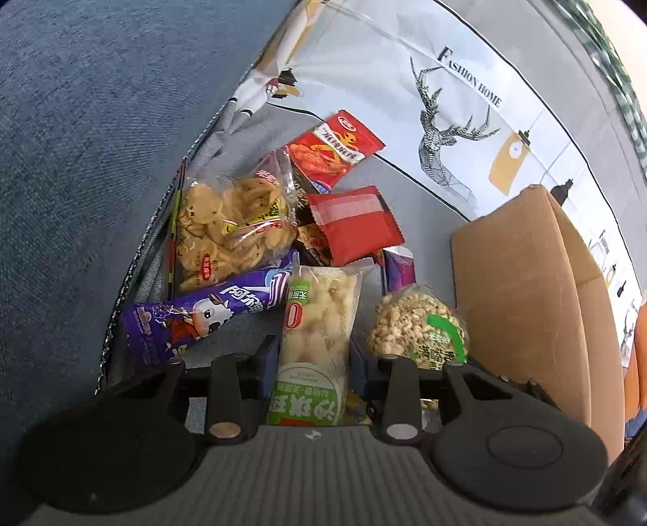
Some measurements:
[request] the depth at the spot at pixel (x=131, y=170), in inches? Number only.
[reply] 3
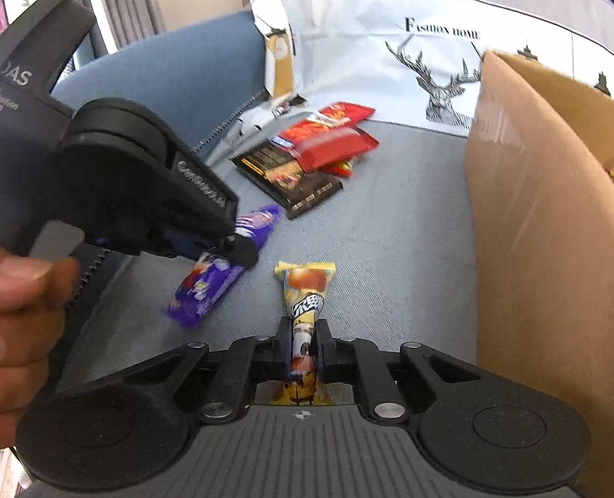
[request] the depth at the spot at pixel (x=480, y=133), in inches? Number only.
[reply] 8
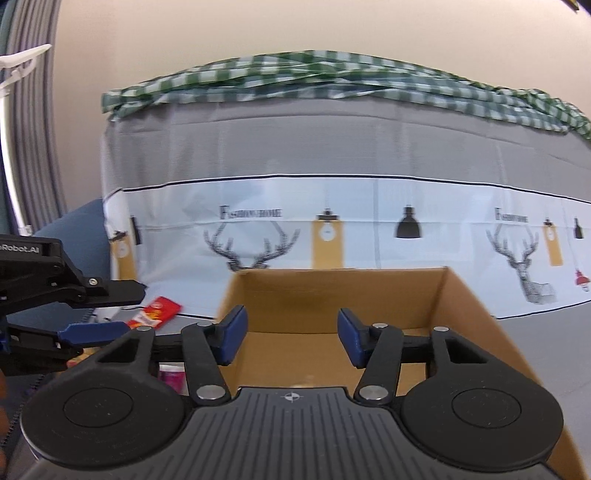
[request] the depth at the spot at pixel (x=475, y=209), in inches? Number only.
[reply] 20
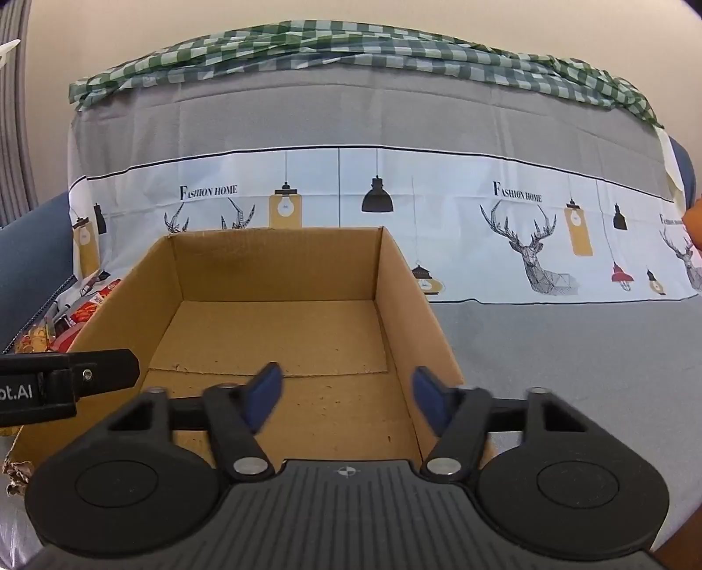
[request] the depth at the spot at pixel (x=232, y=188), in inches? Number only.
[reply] 22
